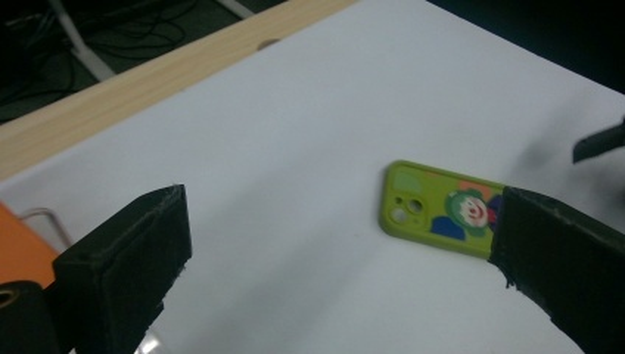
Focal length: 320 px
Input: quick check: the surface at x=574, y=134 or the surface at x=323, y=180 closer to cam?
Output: The surface at x=323, y=180.
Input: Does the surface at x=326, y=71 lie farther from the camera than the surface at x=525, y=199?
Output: Yes.
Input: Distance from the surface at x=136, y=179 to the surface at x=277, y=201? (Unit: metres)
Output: 0.127 meters.
